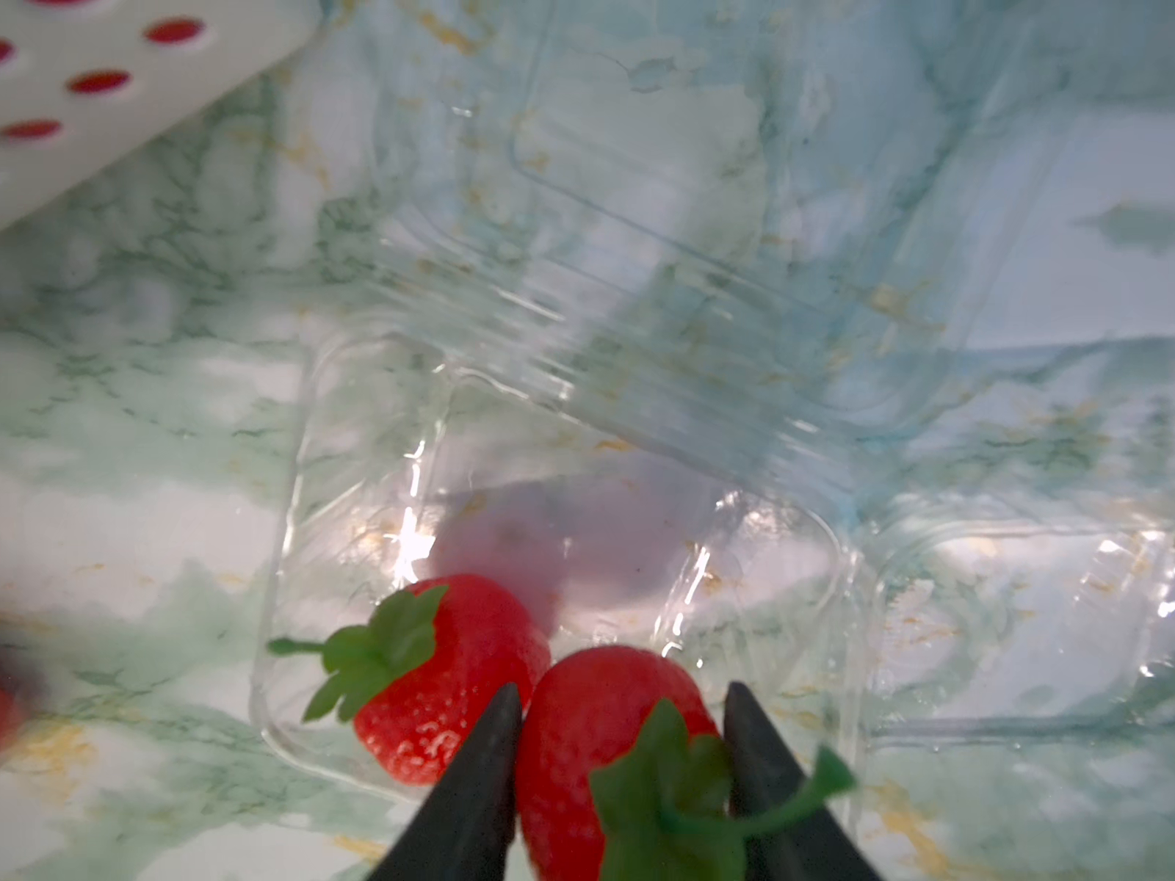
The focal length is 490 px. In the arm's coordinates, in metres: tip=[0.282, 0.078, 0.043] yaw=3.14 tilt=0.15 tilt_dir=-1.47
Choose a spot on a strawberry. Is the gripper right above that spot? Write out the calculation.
Strawberry: pixel (592, 733)
Where the gripper would land: (604, 713)
Offset right in the image ≈ -0.002 m
Offset up in the image ≈ 0.012 m (measured parallel to the ground, though from here the point appears below the landing spot)
Image right, in the arm's axes = (cos(yaw), sin(yaw)) = (cos(3.14), sin(3.14)) = (-1.000, 0.002)
Image up, in the arm's axes = (-sin(yaw), cos(yaw)) = (-0.002, -1.000)
Move = offset right × image right + offset up × image up = -0.002 × (-1.000, 0.002) + 0.012 × (-0.002, -1.000) = (0.002, -0.012) m
Target = tip + move = (0.282, 0.078) + (0.002, -0.012) = (0.284, 0.066) m
Distance to move = √(0.002² + (-0.012)²) = 0.012 m
Lined up (within 0.02 m)? 0.012 < 0.02, so yes
